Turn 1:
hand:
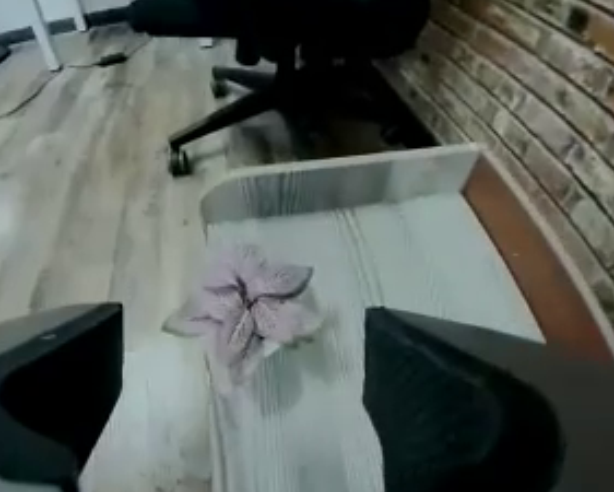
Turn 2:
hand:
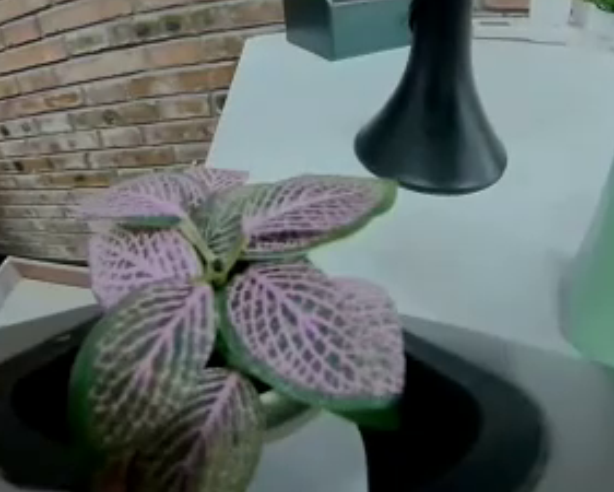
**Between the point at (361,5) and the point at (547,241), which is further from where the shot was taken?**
The point at (361,5).

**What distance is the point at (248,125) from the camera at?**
0.261 metres.

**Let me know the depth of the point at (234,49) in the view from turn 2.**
0.543 metres.

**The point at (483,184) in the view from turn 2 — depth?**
0.187 metres.

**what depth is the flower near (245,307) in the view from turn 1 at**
0.214 metres.

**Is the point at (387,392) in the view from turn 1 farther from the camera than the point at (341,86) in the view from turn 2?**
No.

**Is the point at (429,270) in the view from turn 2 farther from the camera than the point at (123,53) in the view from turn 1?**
No.

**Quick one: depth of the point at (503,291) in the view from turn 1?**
0.312 metres.

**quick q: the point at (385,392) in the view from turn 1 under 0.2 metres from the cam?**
Yes.

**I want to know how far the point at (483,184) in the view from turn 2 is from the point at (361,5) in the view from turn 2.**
0.279 metres.

